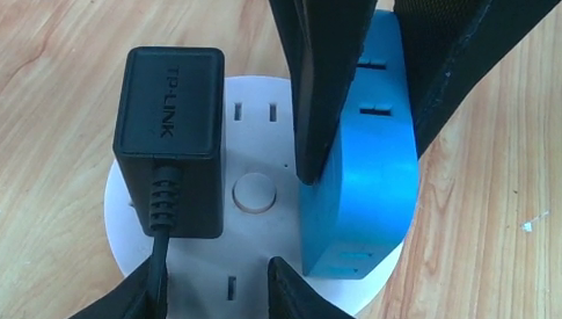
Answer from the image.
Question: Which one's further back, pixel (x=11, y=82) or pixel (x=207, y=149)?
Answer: pixel (x=11, y=82)

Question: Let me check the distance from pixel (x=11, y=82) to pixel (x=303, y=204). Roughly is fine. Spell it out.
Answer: fifteen centimetres

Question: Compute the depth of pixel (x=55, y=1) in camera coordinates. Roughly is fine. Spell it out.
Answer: twenty-five centimetres

